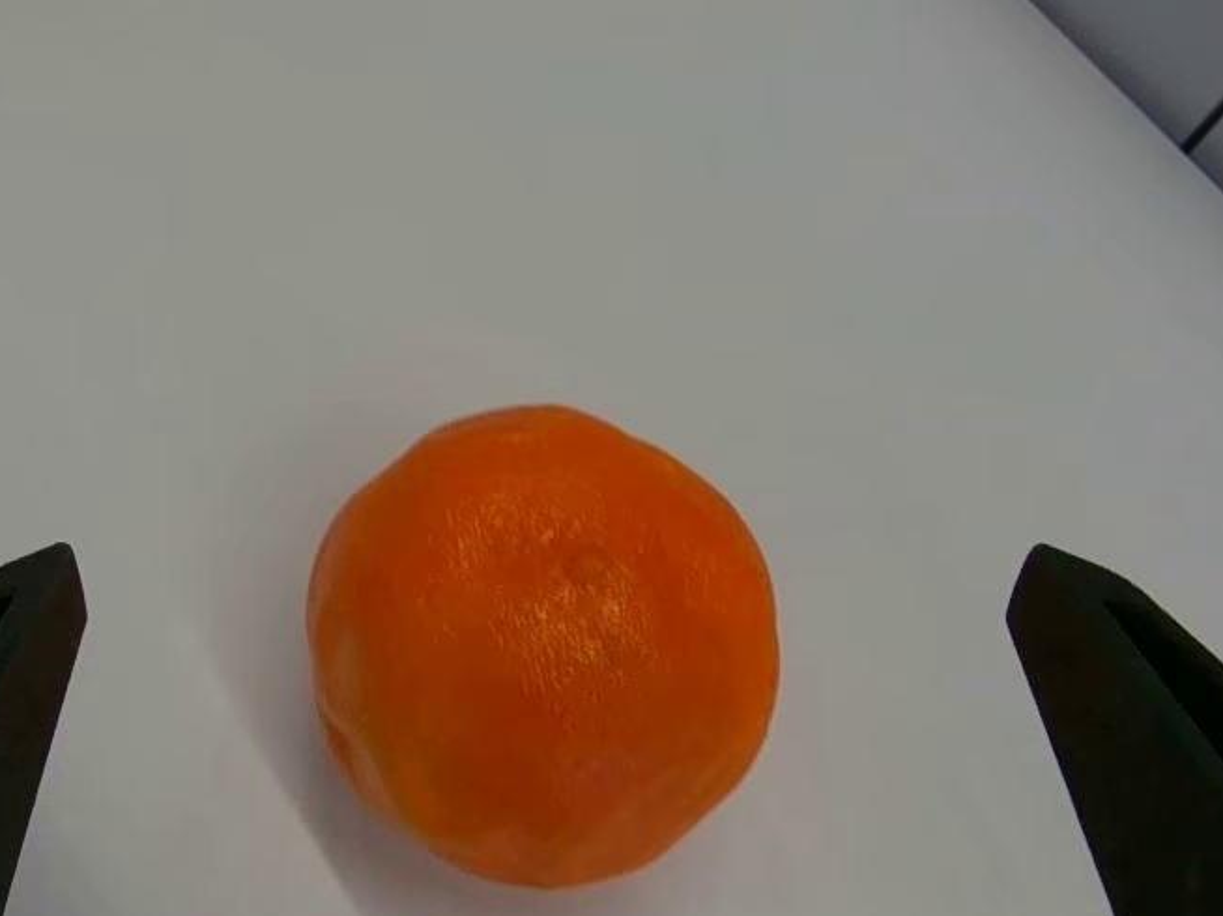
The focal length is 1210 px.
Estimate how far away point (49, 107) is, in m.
0.296
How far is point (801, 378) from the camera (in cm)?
29.2
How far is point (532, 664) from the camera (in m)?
0.176
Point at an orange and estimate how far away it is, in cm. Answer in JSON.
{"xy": [541, 615], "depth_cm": 17.6}
